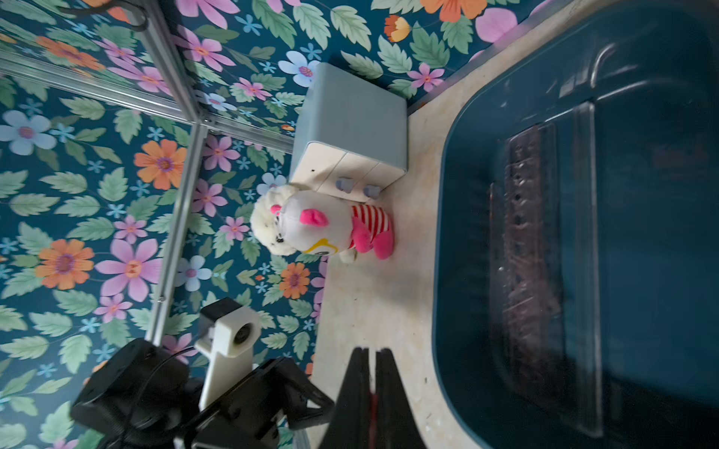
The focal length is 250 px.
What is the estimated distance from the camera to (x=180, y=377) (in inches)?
9.57

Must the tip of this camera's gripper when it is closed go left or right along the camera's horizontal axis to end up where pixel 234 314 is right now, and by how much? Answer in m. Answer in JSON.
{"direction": "left", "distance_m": 0.114}

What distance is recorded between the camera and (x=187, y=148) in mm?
695

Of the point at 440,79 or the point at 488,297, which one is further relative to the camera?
the point at 440,79

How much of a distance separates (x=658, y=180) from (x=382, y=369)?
0.645ft

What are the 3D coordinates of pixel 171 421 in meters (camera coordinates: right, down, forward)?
(-0.184, 0.175, 0.231)

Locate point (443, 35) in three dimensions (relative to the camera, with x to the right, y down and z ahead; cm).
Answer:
(9.7, -22.9, 33.6)

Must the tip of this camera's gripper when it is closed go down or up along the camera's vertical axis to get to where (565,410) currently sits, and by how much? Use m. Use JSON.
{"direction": "down", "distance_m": 0.075}

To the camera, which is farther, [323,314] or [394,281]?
[323,314]

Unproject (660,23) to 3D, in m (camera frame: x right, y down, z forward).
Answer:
(0.152, -0.096, 0.131)

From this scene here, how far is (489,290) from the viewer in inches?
9.56

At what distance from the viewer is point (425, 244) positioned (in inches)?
13.77

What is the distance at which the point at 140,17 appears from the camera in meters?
0.357

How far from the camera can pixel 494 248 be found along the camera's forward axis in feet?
0.809

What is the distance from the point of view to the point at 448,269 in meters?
0.220

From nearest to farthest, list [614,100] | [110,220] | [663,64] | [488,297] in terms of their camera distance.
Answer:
1. [663,64]
2. [614,100]
3. [488,297]
4. [110,220]

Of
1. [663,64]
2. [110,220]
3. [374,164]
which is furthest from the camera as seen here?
[110,220]

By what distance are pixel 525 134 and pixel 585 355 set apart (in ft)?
0.569

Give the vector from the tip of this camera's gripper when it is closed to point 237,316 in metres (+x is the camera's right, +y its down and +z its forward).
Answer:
(-0.112, 0.026, 0.116)

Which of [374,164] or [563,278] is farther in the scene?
[374,164]

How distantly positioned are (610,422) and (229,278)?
2.675 feet

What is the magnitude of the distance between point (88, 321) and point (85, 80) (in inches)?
20.89

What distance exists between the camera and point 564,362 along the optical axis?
0.598ft

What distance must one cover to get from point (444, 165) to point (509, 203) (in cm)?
7.7

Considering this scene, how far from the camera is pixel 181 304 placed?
691 mm

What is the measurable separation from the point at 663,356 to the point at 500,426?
0.329 feet

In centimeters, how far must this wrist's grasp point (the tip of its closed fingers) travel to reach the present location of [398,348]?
30.7
